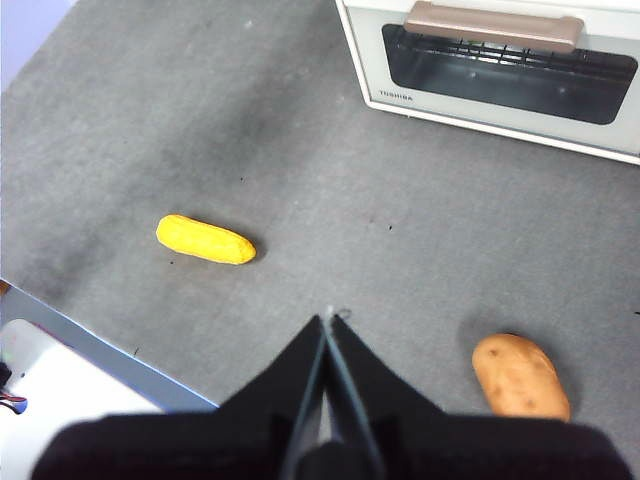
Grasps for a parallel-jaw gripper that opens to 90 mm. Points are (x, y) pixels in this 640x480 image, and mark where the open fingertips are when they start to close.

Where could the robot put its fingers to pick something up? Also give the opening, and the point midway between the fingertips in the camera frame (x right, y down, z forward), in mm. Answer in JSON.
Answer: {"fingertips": [[200, 268], [221, 225]], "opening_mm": 60, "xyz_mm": [-143, 10, 555]}

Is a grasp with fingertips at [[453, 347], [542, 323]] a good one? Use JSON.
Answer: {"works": false, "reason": "slips"}

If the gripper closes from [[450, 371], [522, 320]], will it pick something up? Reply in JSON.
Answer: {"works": false, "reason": "slips"}

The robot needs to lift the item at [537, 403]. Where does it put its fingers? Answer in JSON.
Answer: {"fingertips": [[468, 388], [561, 363]]}

